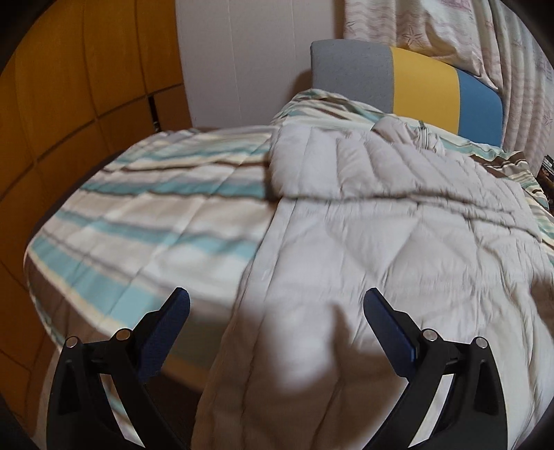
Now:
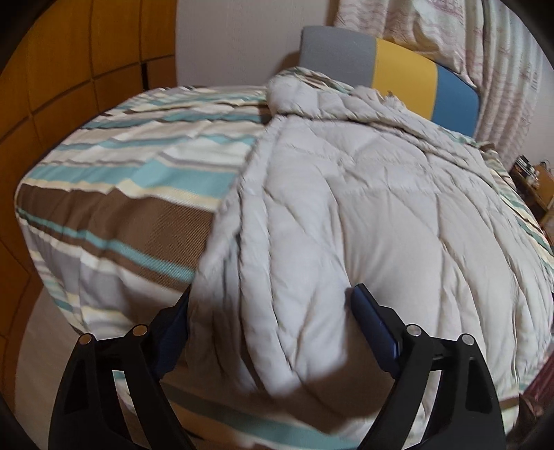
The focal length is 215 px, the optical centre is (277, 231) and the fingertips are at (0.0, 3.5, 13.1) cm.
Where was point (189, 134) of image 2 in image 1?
[178, 228]
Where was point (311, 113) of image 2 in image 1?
[327, 194]
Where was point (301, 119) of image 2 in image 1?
[314, 207]
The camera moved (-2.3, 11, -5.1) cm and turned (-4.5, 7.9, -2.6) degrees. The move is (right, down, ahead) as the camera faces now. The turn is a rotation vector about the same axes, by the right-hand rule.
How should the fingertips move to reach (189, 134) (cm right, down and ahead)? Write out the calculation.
Match in image 1: (178, 228)
Lens distortion: too large to triangulate
Depth by eye ≈ 26.8 cm
Right of the camera ≈ -12.6 cm
Down from the camera ≈ -13.8 cm
Offset = (right, down, depth) - fingertips = (-12.6, -13.8, 26.8) - (0.0, 3.5, 13.1) = (-12.6, -17.3, 13.7) cm
Is that point where the fingertips would close? no
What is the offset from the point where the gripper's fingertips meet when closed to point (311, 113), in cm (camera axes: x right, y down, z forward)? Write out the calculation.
Match in image 1: (327, 194)
Lens distortion: too large to triangulate
Depth by eye ≈ 25.9 cm
Right of the camera ≈ 4.6 cm
Down from the camera ≈ -16.1 cm
Offset = (right, down, depth) - fingertips = (4.6, -16.1, 25.9) - (0.0, 3.5, 13.1) = (4.6, -19.6, 12.8) cm
Is that point where the fingertips would close? no
